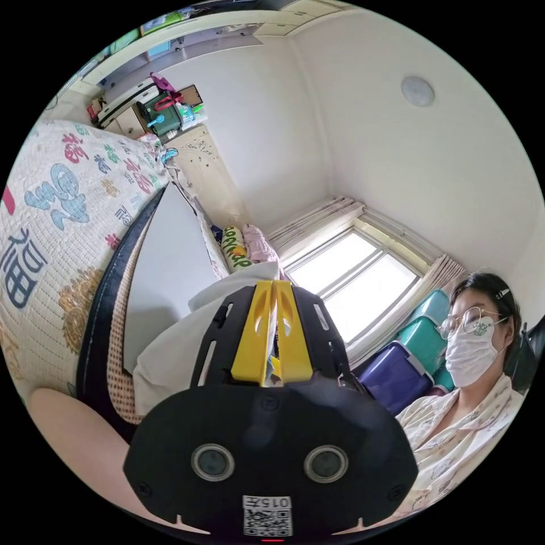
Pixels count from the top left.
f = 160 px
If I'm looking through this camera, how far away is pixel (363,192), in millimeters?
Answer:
2848 millimeters
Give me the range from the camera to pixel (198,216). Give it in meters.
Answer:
2.02 meters
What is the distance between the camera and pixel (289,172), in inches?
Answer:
117 inches
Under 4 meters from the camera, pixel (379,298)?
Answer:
yep
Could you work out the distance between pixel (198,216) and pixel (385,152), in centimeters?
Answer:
318 centimeters
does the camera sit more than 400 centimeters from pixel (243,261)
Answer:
nope
